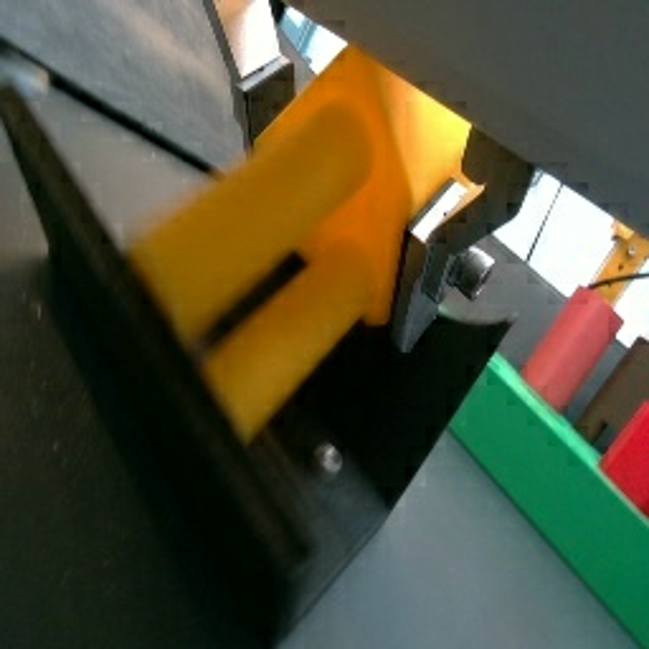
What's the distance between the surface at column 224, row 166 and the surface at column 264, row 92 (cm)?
27.2 centimetres.
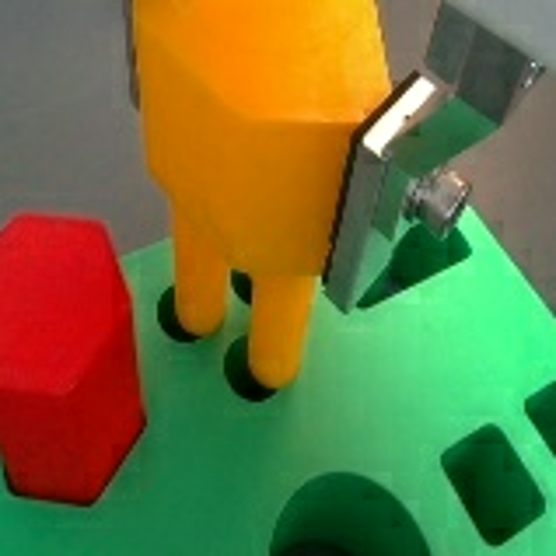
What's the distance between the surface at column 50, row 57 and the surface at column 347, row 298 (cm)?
29.5 centimetres.
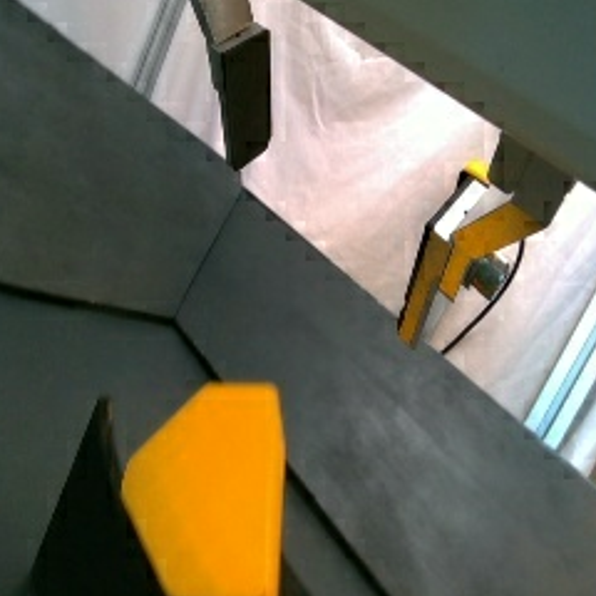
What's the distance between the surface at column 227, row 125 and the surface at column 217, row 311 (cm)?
34.5 centimetres.
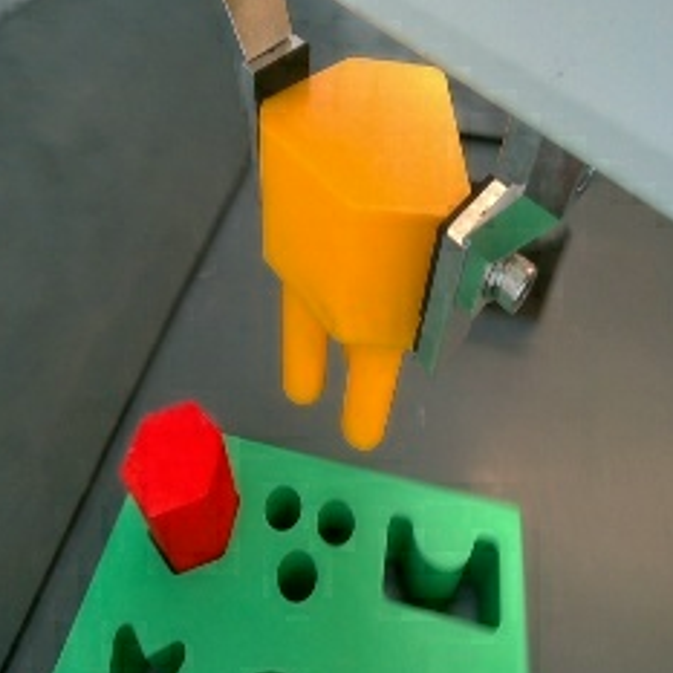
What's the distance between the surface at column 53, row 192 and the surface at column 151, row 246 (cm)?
8.3 centimetres.
